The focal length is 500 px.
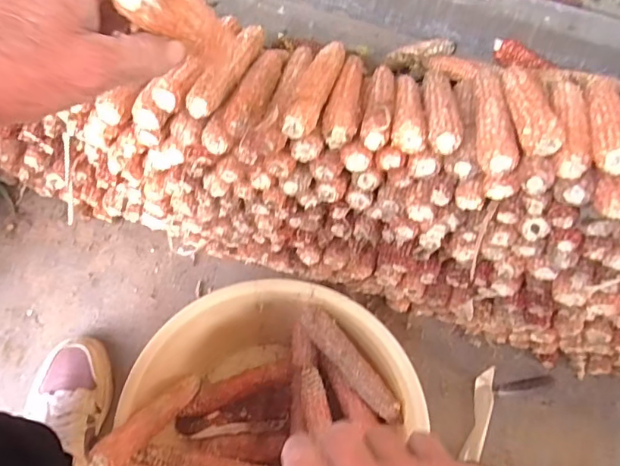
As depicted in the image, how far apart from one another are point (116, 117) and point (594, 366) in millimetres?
676

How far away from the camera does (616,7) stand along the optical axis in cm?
56.6

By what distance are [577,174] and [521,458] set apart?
16.95 inches

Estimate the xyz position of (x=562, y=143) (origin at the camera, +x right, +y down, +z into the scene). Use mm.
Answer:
(201, -71, 405)

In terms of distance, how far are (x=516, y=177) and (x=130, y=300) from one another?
20.56 inches

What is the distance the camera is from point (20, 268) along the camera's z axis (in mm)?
696

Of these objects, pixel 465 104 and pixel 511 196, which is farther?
pixel 465 104

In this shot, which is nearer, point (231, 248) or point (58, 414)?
point (58, 414)

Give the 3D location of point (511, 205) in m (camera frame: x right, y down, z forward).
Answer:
(0.183, -0.025, 0.460)

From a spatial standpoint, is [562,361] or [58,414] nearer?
[58,414]

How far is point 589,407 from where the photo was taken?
0.692 m

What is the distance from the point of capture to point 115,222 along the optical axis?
72.7 centimetres

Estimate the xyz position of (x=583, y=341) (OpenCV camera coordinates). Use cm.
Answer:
(32.8, 13.0, 60.8)

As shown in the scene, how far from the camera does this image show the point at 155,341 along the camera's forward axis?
0.555 meters

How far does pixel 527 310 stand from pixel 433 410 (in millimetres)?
199

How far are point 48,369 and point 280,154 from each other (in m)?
0.408

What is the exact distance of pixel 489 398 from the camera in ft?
2.219

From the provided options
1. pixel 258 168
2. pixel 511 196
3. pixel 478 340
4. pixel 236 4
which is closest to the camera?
pixel 511 196

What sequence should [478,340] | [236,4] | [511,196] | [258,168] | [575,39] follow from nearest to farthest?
[511,196]
[258,168]
[575,39]
[236,4]
[478,340]

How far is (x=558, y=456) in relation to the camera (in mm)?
669

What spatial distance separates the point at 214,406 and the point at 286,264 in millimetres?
202

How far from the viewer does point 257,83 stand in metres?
0.465

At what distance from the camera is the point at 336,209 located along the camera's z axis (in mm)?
557
